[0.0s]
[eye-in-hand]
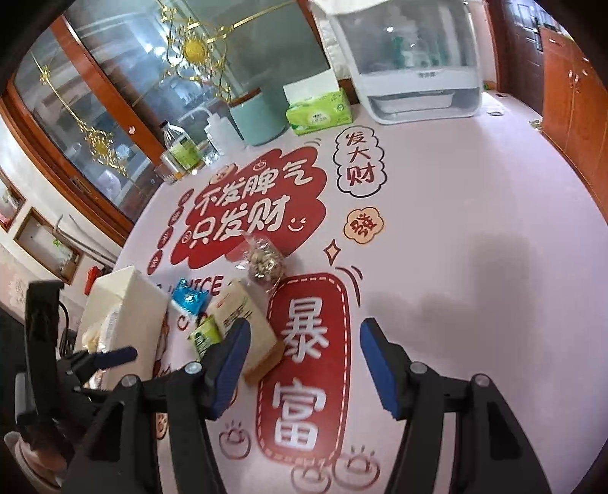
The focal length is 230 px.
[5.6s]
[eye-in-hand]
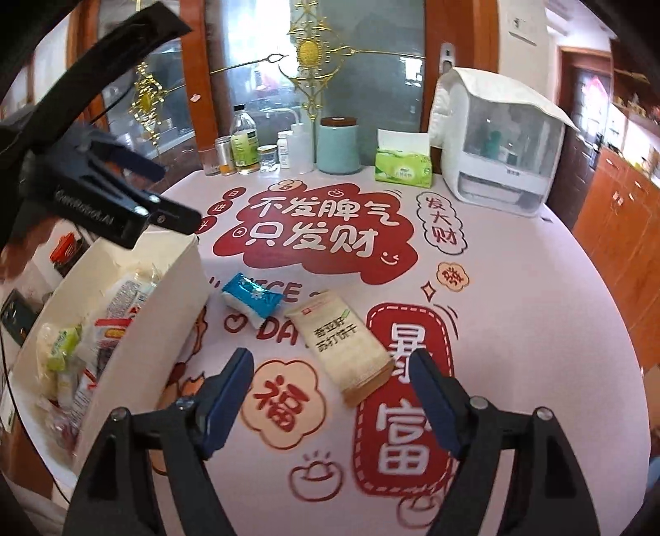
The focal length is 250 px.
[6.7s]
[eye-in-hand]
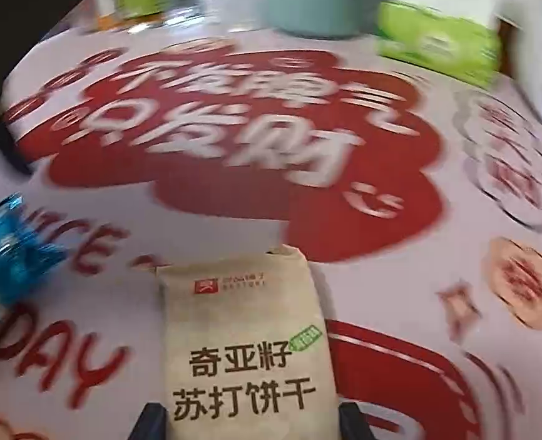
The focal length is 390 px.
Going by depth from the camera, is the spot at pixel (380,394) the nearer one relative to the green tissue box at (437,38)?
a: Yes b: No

a: Yes

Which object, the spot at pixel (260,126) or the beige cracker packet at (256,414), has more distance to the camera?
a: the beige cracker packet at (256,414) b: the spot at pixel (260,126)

b: the spot at pixel (260,126)

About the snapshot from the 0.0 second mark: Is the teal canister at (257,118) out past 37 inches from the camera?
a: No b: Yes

a: No

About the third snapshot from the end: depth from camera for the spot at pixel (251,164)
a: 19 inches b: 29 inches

a: 19 inches

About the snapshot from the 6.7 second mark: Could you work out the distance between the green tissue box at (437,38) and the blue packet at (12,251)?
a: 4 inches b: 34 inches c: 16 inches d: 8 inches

c: 16 inches

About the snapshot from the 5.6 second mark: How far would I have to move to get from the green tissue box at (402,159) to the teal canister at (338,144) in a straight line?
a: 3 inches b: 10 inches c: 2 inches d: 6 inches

d: 6 inches

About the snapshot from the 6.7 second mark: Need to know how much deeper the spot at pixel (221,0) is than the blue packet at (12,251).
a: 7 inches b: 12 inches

b: 12 inches

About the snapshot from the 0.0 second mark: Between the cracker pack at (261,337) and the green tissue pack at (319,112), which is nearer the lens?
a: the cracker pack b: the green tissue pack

a: the cracker pack

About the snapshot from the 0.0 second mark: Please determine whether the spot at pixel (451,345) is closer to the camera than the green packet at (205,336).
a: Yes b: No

a: Yes

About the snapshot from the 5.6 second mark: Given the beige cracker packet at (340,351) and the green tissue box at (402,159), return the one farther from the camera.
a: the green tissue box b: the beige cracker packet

a: the green tissue box

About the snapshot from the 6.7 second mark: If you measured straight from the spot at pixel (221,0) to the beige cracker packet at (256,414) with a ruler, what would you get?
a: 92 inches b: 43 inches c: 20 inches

c: 20 inches

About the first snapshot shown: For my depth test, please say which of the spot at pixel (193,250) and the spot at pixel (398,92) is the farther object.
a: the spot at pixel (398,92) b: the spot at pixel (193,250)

b: the spot at pixel (193,250)

